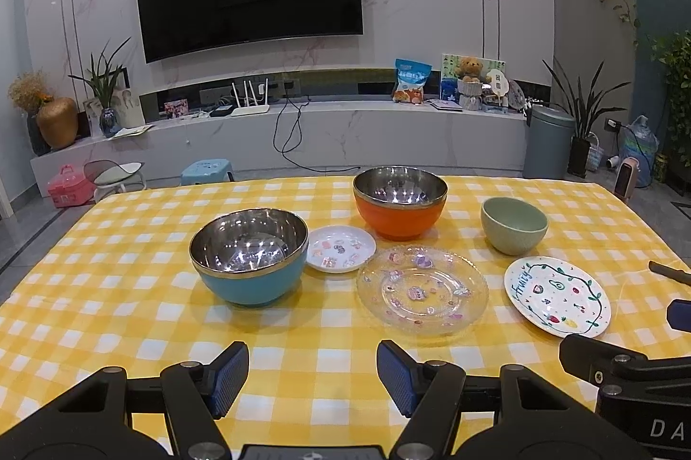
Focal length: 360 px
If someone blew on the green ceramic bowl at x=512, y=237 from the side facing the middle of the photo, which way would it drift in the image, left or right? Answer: Right.
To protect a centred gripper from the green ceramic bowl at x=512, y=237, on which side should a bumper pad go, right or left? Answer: Right.
